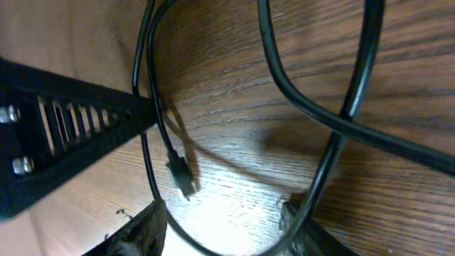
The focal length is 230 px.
> Is the small plug at (181, 174) less than 2 cm from where the fingers end? (yes/no)
no
